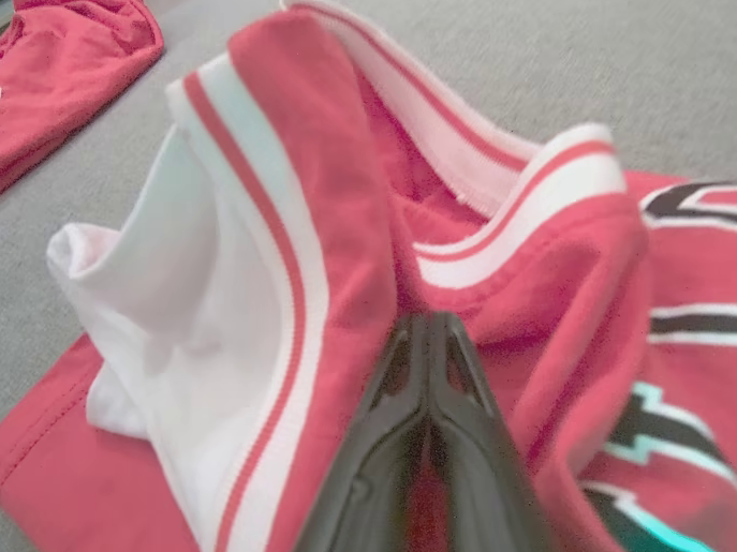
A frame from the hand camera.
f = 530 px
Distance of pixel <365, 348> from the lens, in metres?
About 0.096 m from the camera.
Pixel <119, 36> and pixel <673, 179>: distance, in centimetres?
Estimated: 38.7 cm.
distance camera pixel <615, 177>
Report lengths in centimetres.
About 10.0 cm from the camera.
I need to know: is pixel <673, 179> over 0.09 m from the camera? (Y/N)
Y.
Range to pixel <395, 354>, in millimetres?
About 89 mm.
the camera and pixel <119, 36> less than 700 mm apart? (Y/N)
Y.
